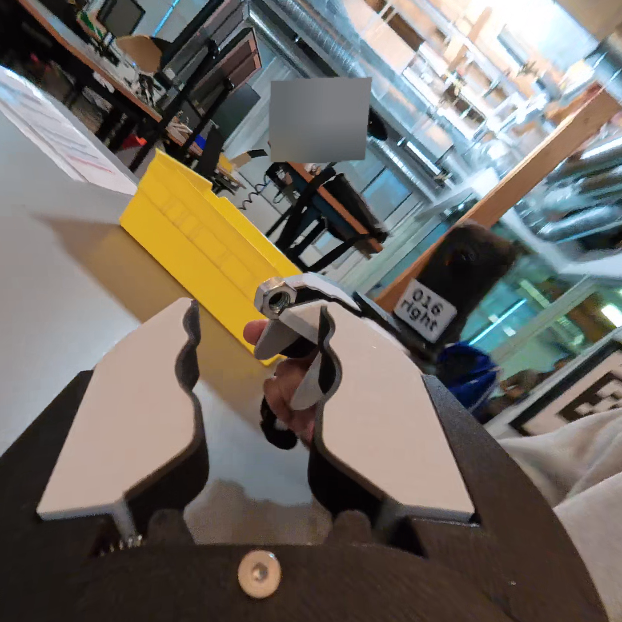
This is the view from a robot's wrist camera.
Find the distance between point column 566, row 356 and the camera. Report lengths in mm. 4472 mm
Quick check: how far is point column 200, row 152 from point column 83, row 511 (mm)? 3846 mm
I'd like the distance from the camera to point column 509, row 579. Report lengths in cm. 5.5 cm
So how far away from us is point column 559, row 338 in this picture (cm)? 445.4 cm
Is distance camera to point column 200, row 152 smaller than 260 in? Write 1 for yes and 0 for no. 1
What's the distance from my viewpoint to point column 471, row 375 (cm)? 224.4 cm
